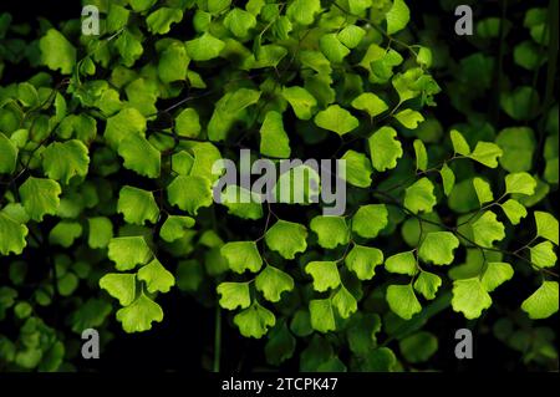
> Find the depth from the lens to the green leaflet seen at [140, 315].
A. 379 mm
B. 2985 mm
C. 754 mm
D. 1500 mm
A.
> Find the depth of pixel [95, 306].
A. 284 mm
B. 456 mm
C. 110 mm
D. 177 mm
B.
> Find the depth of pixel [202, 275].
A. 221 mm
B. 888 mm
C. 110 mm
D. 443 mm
D.
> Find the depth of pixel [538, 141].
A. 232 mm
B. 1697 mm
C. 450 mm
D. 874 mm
C.
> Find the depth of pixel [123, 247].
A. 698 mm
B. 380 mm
B.
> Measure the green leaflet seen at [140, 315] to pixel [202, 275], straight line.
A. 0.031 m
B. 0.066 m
B.
